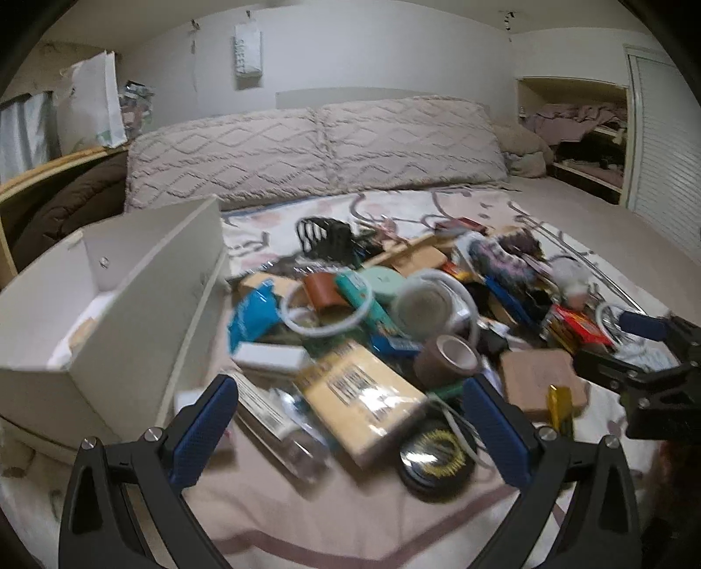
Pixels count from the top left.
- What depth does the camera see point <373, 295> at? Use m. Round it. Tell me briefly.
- From the viewpoint of this photo, point <373, 295> is 0.24 m away.
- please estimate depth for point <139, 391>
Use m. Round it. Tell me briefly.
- From where the picture was taken, point <139, 391> is about 0.11 m away.
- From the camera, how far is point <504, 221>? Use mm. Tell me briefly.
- Point <504, 221> has a depth from the camera of 487 mm.
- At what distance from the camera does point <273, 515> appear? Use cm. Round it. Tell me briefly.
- From the viewpoint of this photo, point <273, 515> is 11 cm away.
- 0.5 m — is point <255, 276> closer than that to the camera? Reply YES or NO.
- YES.
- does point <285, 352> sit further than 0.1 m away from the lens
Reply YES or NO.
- YES.
